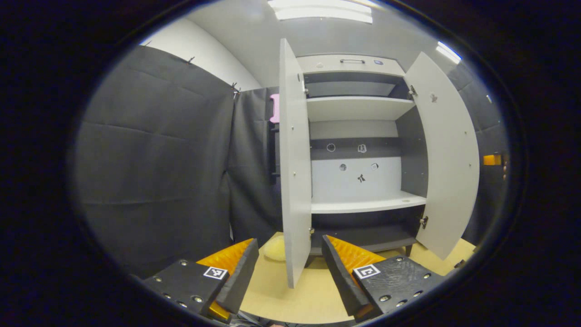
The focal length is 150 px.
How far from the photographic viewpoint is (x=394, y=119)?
2.062ft

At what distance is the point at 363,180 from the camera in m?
0.71

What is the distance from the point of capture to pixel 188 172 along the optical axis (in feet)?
2.31

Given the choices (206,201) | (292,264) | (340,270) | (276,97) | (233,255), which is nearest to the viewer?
(340,270)

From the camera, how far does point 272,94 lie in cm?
115.1

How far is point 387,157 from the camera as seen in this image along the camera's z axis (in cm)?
67.2

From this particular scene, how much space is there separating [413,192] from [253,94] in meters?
1.46

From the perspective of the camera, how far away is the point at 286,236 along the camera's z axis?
0.775 ft

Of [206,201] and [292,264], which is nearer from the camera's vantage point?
[292,264]

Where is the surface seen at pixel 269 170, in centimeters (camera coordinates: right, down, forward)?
(-14.2, 4.7, 100.0)

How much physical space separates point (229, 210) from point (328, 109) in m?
1.03

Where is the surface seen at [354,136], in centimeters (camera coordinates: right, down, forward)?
(35.1, -17.9, 72.2)

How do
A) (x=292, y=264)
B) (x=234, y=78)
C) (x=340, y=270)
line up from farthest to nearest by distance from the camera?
(x=234, y=78)
(x=292, y=264)
(x=340, y=270)

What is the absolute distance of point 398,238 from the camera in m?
0.42

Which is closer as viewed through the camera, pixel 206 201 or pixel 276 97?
pixel 206 201

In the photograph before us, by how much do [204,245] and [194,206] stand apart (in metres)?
0.30

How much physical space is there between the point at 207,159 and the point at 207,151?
5.6 cm

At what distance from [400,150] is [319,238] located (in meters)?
0.67

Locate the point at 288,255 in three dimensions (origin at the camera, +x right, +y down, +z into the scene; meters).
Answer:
(-0.003, 0.201, 0.232)

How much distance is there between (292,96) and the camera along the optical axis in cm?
30.1

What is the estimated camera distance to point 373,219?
2.113ft

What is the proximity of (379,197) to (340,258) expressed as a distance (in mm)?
611

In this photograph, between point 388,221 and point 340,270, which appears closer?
point 340,270
